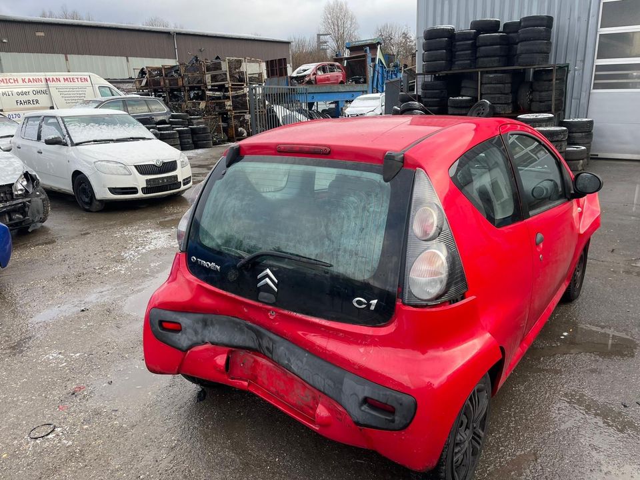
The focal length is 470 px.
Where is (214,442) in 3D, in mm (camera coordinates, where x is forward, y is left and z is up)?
(2500, 560, -1073)

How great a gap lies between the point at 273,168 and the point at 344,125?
1.63ft

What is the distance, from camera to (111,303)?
4.36 meters

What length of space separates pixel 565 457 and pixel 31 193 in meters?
6.74

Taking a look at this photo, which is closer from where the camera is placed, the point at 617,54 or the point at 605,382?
the point at 605,382

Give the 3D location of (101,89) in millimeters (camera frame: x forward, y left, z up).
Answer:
(18641, 8635, 5972)

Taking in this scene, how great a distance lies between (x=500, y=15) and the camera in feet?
36.1

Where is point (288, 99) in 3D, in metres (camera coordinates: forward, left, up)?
(15.83, 1.06, 4.74)

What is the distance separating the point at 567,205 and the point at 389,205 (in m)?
1.83

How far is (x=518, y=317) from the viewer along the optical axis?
90.4 inches

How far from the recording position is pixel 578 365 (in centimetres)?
313

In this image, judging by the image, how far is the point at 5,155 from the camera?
21.6 feet

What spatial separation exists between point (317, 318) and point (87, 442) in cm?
158

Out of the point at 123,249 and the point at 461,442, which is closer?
the point at 461,442

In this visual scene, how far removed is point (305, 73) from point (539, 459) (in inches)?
967

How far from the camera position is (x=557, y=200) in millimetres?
2980

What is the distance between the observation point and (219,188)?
2.44 m

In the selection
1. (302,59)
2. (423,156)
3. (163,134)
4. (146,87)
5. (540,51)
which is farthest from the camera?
(302,59)

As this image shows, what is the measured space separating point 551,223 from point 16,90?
63.0 feet

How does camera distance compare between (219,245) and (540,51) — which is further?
(540,51)

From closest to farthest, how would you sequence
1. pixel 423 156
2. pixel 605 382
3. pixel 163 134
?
pixel 423 156
pixel 605 382
pixel 163 134

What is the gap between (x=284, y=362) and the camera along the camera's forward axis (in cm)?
203

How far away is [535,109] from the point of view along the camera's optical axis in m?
9.94
